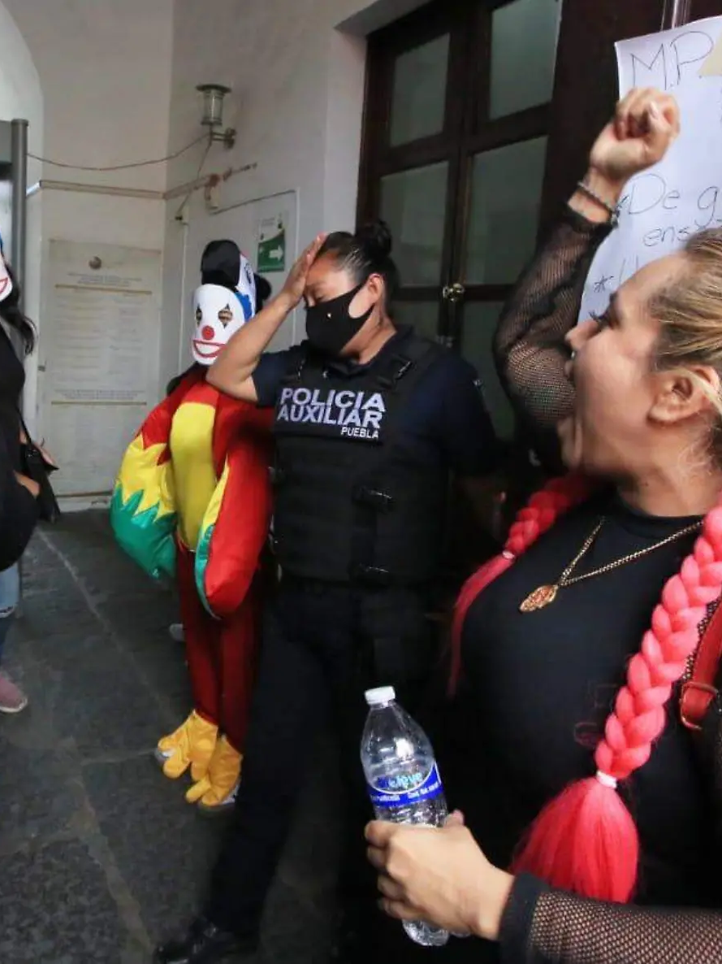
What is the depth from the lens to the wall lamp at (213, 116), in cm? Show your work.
Edge pixels: (215, 83), (225, 148)
Actual size across the view ≈ 38.6 cm
Size in pixels = √((225 − 215)² + (148 − 83)²) = 66 px
Focal length ≈ 870 px
Distance from the camera = focal length × actual size / size in pixels = 870 × 38.6 / 66 = 508.8 cm
